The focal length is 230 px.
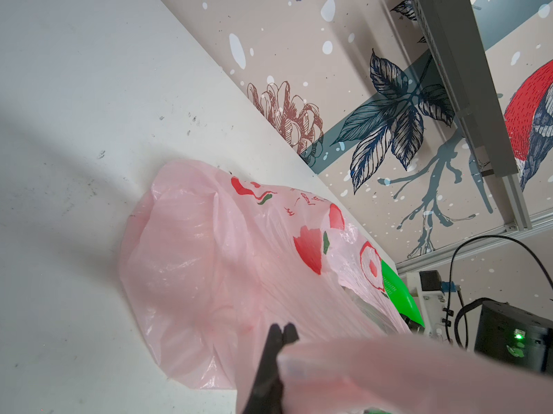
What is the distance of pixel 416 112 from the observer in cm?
57.9

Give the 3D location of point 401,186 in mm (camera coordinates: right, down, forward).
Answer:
(393, -62, 727)

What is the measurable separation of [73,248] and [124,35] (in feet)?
1.014

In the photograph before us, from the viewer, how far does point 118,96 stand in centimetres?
28.7

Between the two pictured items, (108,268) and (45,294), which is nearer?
(45,294)

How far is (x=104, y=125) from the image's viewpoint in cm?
25.7

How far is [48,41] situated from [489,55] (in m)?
0.756

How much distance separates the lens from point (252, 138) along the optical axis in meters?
0.495

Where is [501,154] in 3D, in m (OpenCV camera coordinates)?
(0.442, -0.098, 0.447)

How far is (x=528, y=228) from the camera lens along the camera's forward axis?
2.376ft

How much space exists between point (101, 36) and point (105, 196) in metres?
0.225

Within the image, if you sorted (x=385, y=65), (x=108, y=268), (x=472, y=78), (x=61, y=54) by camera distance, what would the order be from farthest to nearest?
(x=385, y=65) → (x=472, y=78) → (x=61, y=54) → (x=108, y=268)

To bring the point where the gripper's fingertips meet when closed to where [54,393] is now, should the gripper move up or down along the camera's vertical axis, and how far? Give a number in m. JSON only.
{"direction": "down", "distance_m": 0.063}

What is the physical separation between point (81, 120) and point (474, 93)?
1.834 ft

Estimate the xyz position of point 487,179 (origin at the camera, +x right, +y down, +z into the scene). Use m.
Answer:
(0.625, -0.078, 0.677)

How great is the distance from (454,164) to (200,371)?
777 millimetres

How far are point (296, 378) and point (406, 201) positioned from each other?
81.6 cm

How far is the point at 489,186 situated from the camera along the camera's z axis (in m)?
0.691

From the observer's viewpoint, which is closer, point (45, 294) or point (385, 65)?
point (45, 294)

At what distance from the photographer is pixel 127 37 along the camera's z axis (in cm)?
34.2

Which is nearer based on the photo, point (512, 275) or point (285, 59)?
point (285, 59)

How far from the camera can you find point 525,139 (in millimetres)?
592

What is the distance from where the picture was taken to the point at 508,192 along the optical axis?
0.646m

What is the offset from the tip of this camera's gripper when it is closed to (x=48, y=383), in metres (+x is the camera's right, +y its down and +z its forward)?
(-0.147, 0.057, 0.060)

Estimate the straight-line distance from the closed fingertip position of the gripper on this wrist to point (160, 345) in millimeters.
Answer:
154

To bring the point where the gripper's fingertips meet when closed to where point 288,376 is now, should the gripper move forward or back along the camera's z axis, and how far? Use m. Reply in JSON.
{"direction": "back", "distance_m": 0.026}

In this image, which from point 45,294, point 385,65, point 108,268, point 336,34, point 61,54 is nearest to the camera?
point 45,294
